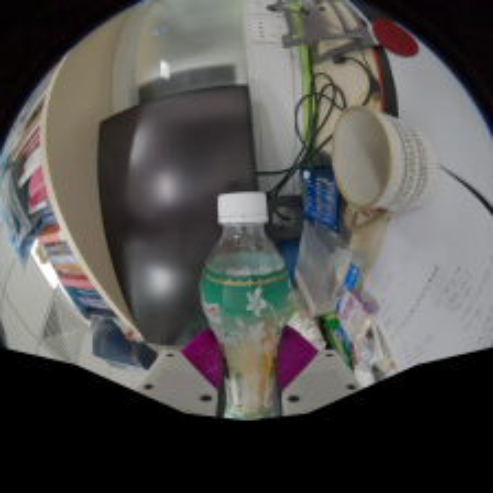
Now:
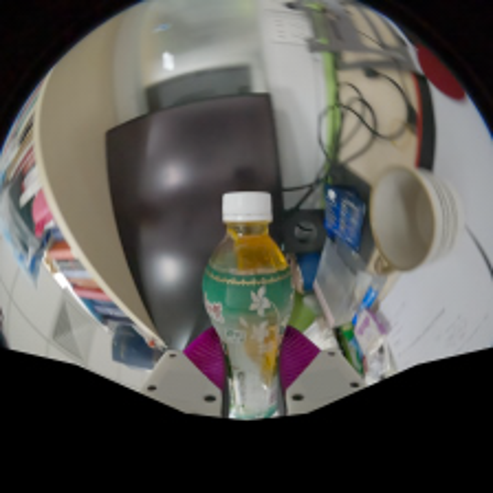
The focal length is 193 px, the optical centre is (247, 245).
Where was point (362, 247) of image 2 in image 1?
[340, 225]
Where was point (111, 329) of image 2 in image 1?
[93, 323]
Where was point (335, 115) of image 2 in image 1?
[311, 103]
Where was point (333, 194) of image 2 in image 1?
[308, 174]
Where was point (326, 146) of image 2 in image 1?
[303, 134]
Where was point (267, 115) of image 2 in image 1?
[242, 103]
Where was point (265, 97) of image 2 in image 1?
[243, 89]
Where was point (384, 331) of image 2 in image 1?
[370, 311]
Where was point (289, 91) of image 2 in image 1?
[266, 84]
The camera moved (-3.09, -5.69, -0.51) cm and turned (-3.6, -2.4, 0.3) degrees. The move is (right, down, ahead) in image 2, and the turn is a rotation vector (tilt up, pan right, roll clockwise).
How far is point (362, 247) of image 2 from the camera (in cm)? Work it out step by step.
Same point in image 1: (340, 225)
Lens distortion: too large to triangulate
Depth ~ 30.3 cm
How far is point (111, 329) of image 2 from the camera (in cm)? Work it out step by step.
Same point in image 1: (93, 323)
Lens distortion: too large to triangulate
Depth ~ 52.1 cm
